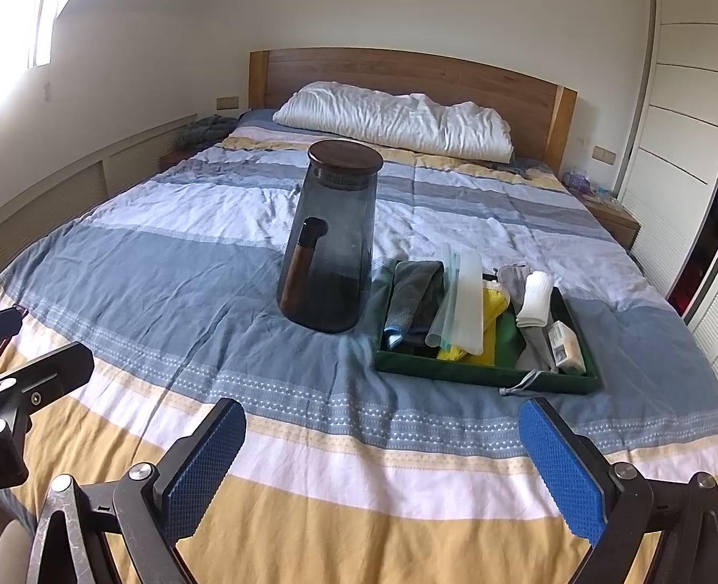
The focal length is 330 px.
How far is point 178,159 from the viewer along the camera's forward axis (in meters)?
1.590

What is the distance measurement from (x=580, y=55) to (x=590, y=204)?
2.941 feet

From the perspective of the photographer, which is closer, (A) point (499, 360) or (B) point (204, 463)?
(B) point (204, 463)

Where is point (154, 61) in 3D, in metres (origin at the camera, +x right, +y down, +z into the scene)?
(-1.140, -1.264, 1.300)

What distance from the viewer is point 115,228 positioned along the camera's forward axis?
699mm

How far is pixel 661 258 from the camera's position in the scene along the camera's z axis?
1.213 meters

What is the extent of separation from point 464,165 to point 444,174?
188mm

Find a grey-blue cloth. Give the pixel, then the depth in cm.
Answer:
(413, 295), 45.3 cm

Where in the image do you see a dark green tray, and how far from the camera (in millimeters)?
(486, 375), 392 millimeters

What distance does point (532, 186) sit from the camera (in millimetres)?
1185

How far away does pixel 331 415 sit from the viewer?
35.7 centimetres

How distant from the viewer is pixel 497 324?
1.651 feet

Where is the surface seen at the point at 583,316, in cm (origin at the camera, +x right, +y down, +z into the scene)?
(39.5, 4.0, 51.3)

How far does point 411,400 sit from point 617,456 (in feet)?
0.930

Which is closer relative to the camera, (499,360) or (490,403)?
(490,403)

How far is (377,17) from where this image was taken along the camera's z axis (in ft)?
4.521

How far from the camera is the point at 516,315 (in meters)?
0.505

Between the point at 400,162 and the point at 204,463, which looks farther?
the point at 400,162

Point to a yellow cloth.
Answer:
(489,313)

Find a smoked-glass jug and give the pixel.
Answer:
[331, 247]

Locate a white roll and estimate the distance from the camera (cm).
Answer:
(534, 295), 45.9 cm

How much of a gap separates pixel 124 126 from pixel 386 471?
75.03 inches
